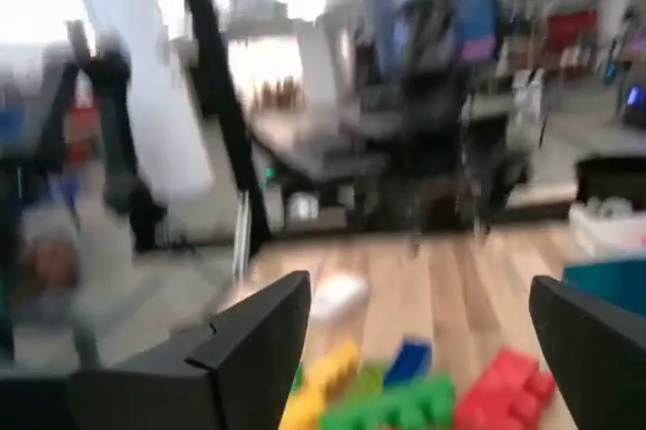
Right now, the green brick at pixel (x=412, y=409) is 284 mm from the gripper tips.
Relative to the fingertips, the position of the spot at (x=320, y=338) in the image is lower.
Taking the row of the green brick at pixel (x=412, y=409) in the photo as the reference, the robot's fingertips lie above it.
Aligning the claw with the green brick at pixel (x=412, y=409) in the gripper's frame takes 13 mm right and 224 mm down.
